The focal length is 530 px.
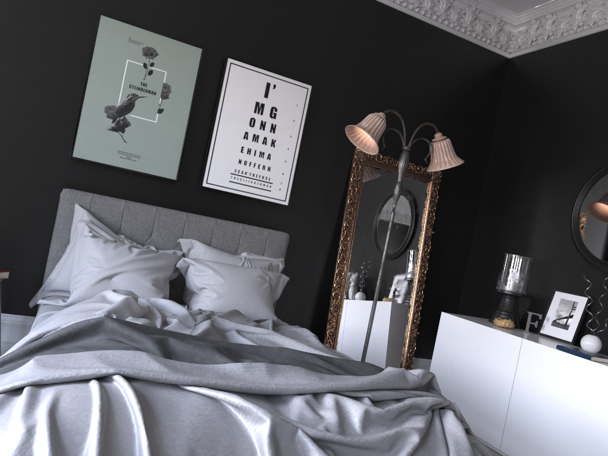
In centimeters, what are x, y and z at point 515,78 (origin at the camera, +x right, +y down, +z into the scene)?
(214, -161, 531)

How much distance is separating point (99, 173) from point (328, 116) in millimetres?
1983

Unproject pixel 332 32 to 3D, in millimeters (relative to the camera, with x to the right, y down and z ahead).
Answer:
(253, -1811, 4625)

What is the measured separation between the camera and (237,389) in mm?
1966

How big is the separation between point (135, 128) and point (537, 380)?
345 centimetres

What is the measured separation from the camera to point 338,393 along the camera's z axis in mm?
2221

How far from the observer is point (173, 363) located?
2.04 metres

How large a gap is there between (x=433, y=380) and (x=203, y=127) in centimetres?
270

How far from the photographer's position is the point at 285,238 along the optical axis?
4.44m

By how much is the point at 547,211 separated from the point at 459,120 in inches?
49.6

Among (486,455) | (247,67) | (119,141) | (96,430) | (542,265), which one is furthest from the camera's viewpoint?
(542,265)

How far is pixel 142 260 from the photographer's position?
3498 mm

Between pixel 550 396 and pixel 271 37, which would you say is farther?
pixel 271 37

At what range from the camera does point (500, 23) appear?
17.3 ft

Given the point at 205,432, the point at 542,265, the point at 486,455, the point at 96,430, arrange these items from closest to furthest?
the point at 96,430, the point at 205,432, the point at 486,455, the point at 542,265

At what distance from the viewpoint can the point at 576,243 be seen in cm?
428

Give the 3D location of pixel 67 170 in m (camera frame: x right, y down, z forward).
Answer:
(-1.74, -0.50, 3.87)

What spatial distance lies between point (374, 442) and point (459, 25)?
4.45m

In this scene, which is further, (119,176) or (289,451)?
(119,176)

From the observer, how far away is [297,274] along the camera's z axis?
4684mm

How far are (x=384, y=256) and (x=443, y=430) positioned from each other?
220cm

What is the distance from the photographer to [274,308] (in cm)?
447

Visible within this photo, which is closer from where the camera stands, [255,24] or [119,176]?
[119,176]
